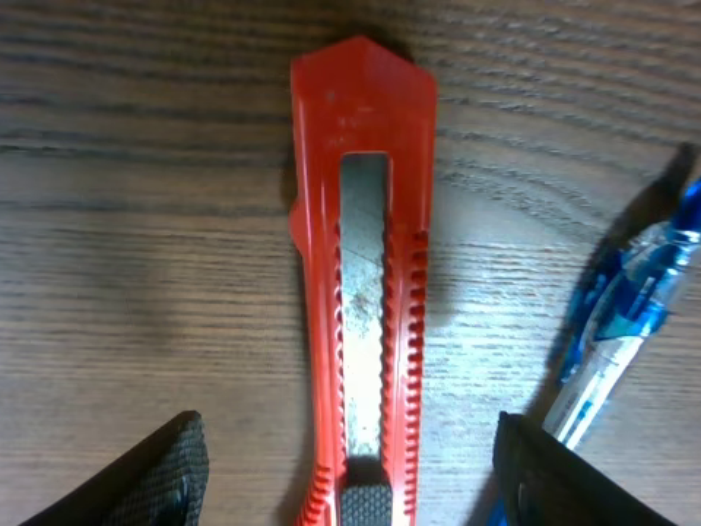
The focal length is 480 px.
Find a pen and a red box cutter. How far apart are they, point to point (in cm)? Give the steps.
Pen: at (636, 290), depth ~ 10.2 cm
Red box cutter: at (362, 92), depth ~ 7.8 cm
Difference in the image plane ~ 6.8 cm
Depth difference = 10.2 - 7.8 = 2.4 cm
Total distance = sqrt(difference in the image plane**2 + depth difference**2) = sqrt(6.8**2 + 2.4**2) = 7.2 cm
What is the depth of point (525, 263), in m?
0.105
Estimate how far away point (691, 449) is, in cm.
13.8
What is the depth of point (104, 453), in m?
0.121
